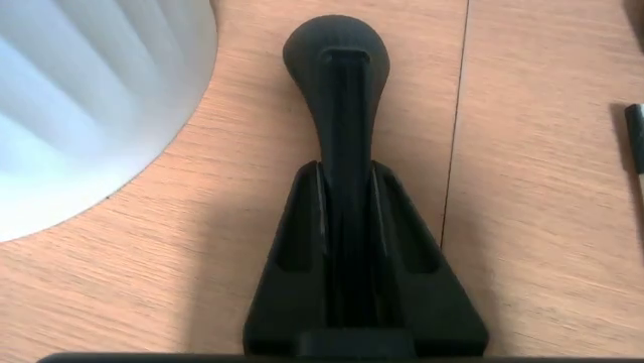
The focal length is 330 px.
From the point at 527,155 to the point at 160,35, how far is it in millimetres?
176

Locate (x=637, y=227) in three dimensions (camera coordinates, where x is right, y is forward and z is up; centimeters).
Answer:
(13.2, 13.6, -1.9)

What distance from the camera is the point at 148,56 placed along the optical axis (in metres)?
0.14

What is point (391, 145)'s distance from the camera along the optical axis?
154mm

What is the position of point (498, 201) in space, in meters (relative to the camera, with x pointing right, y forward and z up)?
(0.079, 0.144, -0.009)

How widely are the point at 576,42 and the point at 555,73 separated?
0.02 m

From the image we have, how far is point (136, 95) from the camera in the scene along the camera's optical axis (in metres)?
0.15

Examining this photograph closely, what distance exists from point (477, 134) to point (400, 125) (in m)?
0.04

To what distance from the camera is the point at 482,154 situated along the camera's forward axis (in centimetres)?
14.9

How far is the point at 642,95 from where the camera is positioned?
0.16 m

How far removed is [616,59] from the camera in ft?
0.53

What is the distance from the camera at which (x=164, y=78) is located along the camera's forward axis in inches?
6.06

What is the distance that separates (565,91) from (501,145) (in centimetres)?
4.5

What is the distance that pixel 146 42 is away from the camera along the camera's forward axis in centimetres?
14.3

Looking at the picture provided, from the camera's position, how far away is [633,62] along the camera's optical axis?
0.529ft

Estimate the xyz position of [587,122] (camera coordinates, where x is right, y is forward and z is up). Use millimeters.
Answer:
(125, 153, 27)

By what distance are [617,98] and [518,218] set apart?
8.1 centimetres

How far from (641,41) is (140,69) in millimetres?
243
